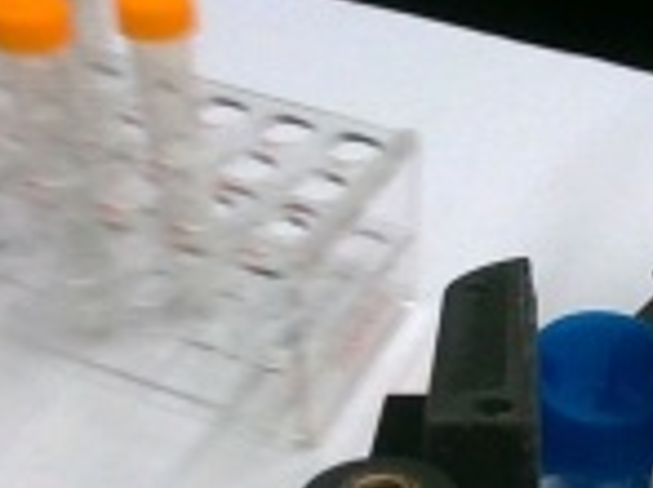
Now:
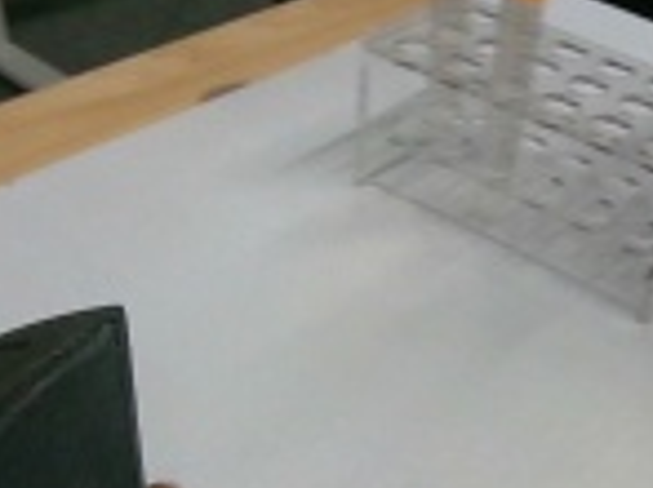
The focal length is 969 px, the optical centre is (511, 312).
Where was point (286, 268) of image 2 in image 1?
out of view
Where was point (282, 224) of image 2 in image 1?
out of view
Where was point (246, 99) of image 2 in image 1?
out of view
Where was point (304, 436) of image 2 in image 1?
out of view
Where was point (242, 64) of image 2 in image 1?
out of view
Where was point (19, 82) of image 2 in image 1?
out of view
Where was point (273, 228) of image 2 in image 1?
out of view
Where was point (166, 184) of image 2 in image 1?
out of view
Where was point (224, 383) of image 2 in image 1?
out of view
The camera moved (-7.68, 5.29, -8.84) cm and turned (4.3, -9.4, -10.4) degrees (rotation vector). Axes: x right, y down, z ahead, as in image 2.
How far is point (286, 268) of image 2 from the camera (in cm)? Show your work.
Same point in image 1: out of view, so can't triangulate
Depth ~ 39.6 cm
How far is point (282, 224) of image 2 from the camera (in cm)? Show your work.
Same point in image 1: out of view, so can't triangulate
Depth ~ 41.9 cm
